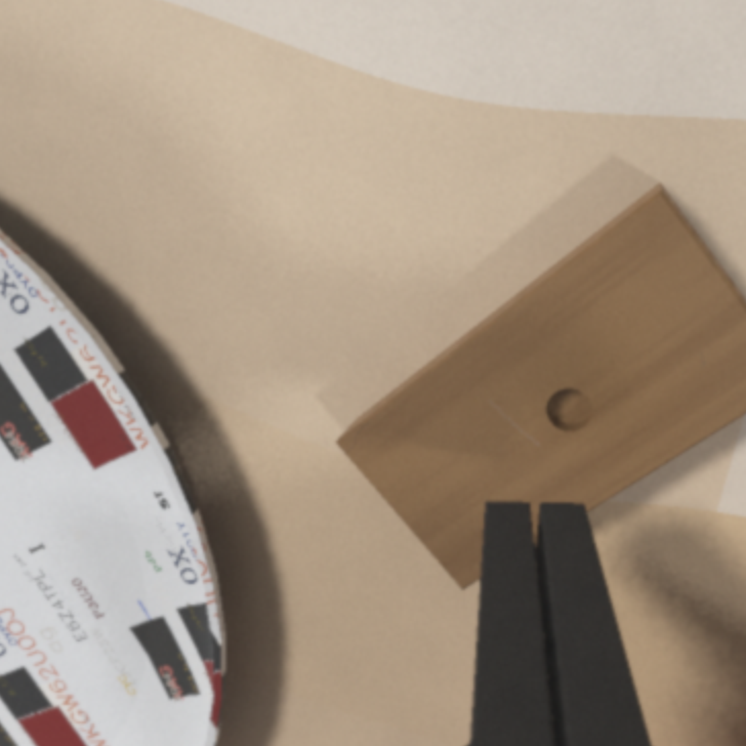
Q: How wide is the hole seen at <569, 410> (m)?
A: Approx. 0.007 m.
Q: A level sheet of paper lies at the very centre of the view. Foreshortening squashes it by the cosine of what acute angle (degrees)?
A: Approx. 24 deg.
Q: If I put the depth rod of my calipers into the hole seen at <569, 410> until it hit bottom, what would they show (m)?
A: Approx. 0.003 m.
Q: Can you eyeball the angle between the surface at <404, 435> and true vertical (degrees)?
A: Approx. 90 deg.
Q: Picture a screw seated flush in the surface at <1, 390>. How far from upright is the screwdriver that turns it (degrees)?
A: Approx. 0 deg.
